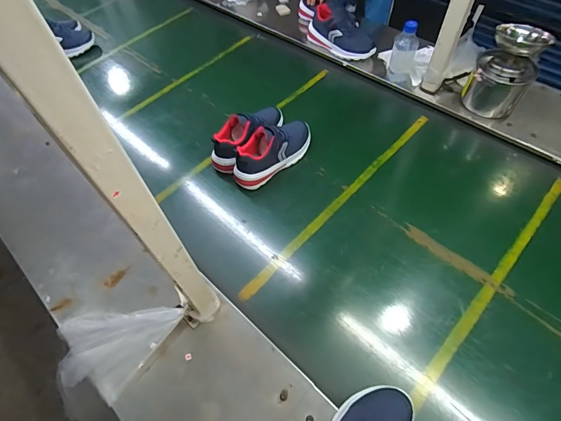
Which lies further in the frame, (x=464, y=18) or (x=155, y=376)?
(x=464, y=18)

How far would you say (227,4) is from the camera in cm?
146.9

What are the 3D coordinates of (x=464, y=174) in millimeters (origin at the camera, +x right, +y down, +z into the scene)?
(598, -118, 1139)

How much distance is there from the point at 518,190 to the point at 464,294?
49.0 cm

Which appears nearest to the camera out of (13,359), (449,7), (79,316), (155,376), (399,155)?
(155,376)

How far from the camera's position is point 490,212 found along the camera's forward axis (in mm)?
1079

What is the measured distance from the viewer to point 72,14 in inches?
59.65

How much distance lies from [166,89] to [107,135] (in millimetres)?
969

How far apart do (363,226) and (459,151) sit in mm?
543

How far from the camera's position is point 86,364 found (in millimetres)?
615

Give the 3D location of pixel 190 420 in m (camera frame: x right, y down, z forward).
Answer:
(-0.152, 0.353, 0.576)

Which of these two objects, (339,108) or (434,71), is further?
(339,108)

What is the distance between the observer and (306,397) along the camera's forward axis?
0.588 metres

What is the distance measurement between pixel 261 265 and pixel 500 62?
789 mm

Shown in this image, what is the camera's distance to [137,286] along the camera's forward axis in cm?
71.6

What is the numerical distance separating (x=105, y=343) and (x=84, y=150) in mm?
475

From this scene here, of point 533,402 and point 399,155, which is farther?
point 399,155

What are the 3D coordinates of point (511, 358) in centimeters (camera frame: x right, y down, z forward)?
(42.7, 27.4, 64.9)

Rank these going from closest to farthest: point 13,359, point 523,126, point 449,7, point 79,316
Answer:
point 79,316 → point 449,7 → point 523,126 → point 13,359

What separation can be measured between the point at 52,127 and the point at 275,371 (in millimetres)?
526

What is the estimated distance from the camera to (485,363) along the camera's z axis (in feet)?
2.108

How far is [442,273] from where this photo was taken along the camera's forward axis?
74.2 cm

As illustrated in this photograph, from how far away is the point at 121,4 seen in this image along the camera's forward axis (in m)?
1.935
